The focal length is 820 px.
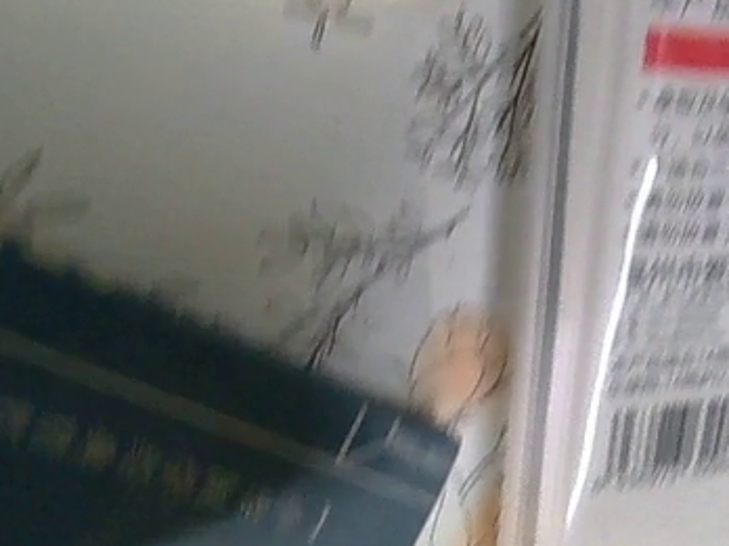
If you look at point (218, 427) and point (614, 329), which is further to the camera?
point (614, 329)

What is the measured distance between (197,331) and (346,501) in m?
0.032

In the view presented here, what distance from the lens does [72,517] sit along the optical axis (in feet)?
0.340

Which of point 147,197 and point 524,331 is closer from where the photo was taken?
point 147,197

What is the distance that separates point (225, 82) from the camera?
10.4cm

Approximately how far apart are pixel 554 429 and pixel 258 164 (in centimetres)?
6.5

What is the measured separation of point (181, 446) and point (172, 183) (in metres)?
0.033

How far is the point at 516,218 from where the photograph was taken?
122 millimetres

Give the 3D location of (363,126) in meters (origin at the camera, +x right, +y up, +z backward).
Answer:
(0.000, 0.020, -0.111)

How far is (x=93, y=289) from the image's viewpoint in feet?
0.337

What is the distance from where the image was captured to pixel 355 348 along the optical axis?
4.67 inches

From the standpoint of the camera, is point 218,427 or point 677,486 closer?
point 218,427

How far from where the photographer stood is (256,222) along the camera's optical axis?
0.360 feet

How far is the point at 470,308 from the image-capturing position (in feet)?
0.406

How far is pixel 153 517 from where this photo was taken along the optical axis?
107mm

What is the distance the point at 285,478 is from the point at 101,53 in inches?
2.30

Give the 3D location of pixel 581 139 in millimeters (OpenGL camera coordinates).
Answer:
(33, 20, -121)

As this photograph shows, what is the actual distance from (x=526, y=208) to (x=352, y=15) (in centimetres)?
3.8

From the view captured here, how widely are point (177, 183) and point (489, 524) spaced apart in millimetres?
75

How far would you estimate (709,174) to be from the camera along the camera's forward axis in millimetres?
126

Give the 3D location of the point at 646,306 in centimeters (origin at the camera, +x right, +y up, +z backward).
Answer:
(4.7, -0.6, -13.1)
